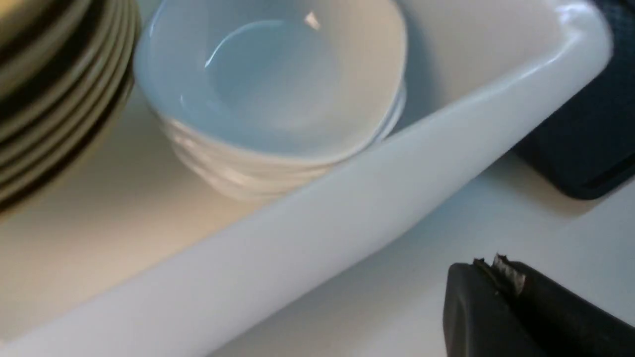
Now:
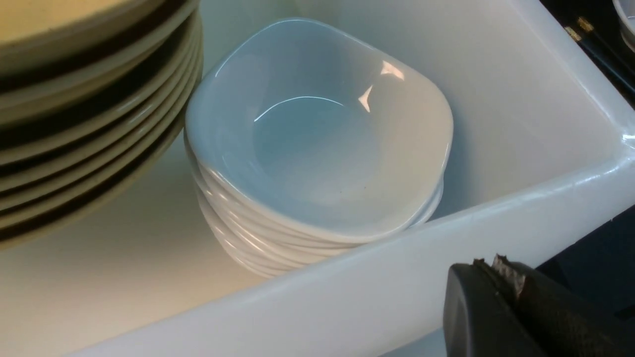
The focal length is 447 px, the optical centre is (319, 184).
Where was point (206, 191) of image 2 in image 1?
[174, 139]
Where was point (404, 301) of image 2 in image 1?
[360, 217]
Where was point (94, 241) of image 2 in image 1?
[88, 195]
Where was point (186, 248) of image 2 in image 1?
[176, 187]
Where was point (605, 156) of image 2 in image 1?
[550, 43]
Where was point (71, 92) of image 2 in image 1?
[17, 74]
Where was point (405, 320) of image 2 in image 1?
[363, 233]
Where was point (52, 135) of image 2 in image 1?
[12, 117]
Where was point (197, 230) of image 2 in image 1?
[183, 168]
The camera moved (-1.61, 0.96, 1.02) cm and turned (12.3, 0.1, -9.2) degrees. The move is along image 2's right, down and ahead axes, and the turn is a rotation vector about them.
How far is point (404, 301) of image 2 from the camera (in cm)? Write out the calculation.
In image 1: (360, 217)
Lens distortion: small
Without the rotation = (360, 217) rotated by (-12.3, -0.1, 9.2) degrees = (347, 323)
Parallax in x = 347 - 404 = -57 px
Pixels from centre = 347 - 319 = 28 px
Depth = (focal length * move right - pixels from centre * move ahead) / parallax = (447 * (-1.61) - 28 * 1.02) / (-57) = (-719.67 - 28.56) / (-57) = -748.23 / (-57) = 13.1 cm
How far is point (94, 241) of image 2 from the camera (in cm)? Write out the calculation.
In image 1: (88, 195)
Lens distortion: small
Without the rotation = (88, 195) rotated by (-12.3, -0.1, 9.2) degrees = (76, 254)
Parallax in x = 76 - 94 = -18 px
Pixels from centre = 76 - 319 = -243 px
Depth = (focal length * move right - pixels from centre * move ahead) / parallax = (447 * (-1.61) - (-243) * 1.02) / (-18) = (-719.67 - (-247.86)) / (-18) = -471.81 / (-18) = 26.2 cm
